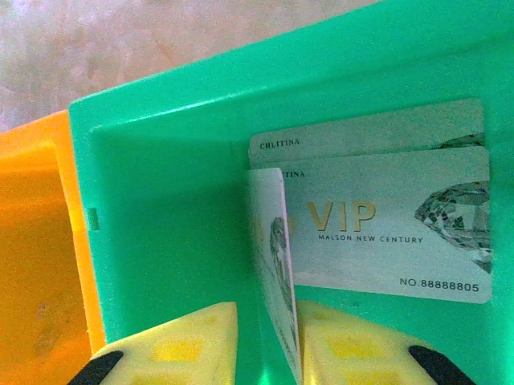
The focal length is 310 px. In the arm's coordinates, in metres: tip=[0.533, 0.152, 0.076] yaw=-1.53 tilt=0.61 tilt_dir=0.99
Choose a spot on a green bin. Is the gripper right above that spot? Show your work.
Green bin: pixel (161, 200)
Spot straight below the gripper: (316, 270)
Offset right in the picture ~ -0.036 m
Offset up in the picture ~ 0.034 m
Picture right, in the arm's axes = (cos(yaw), sin(yaw)) = (cos(-1.53), sin(-1.53)) = (0.041, -0.999)
Picture up, in the arm's axes = (-sin(yaw), cos(yaw)) = (0.999, 0.041)
Move = offset right * picture right + offset up * picture up = -0.036 * (0.041, -0.999) + 0.034 * (0.999, 0.041) = (0.032, 0.037) m
New position = tip + move = (0.533, 0.152) + (0.032, 0.037) = (0.565, 0.189) m
Distance to move = sqrt(0.032**2 + 0.037**2) = 0.049 m
Lined up (within 0.02 m)? 0.049 >= 0.02, so no
